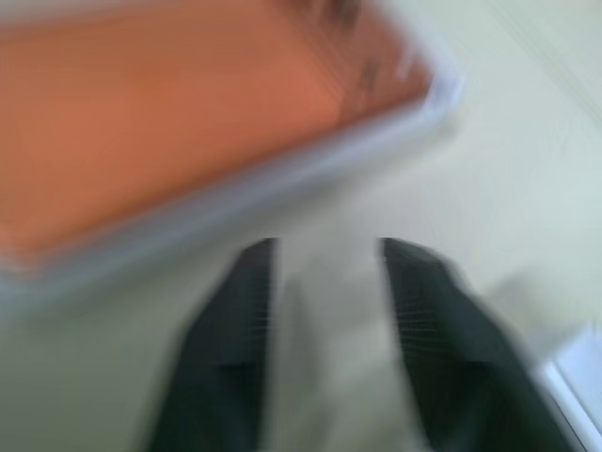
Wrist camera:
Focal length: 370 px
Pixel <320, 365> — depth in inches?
5
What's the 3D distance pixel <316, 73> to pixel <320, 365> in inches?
5
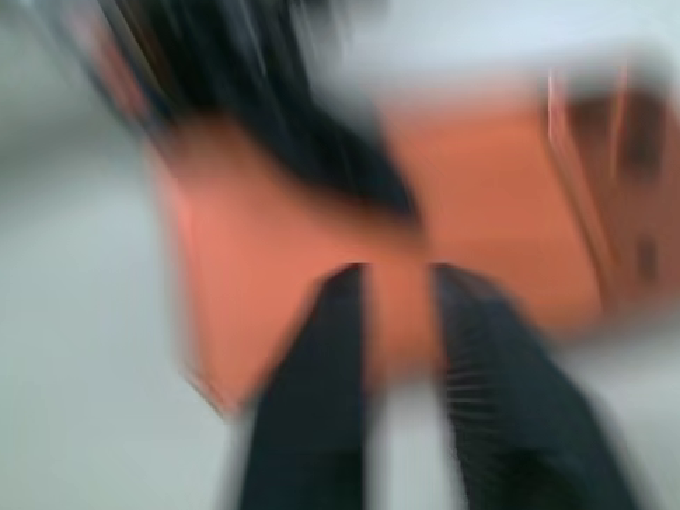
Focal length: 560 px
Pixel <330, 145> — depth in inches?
6
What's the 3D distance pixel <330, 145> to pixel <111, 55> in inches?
3
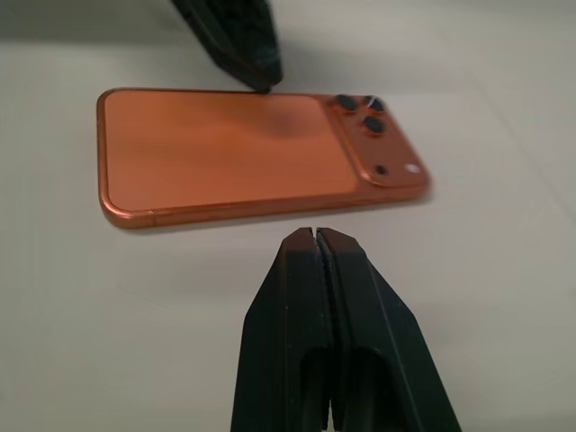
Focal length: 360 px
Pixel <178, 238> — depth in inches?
6
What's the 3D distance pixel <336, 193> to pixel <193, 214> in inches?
3
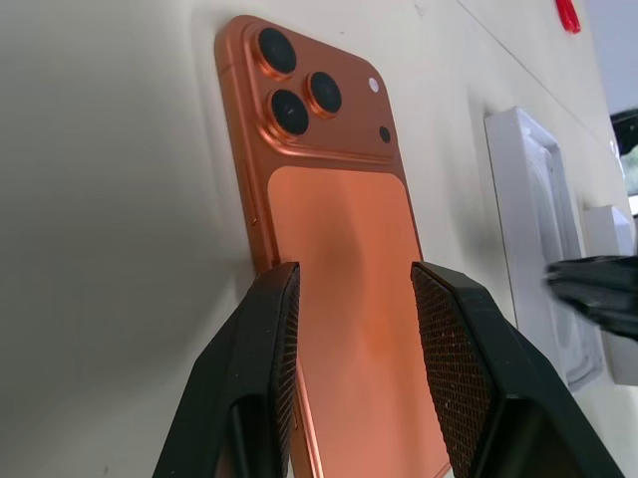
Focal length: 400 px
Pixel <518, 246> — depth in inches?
10
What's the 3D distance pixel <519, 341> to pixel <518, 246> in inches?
8
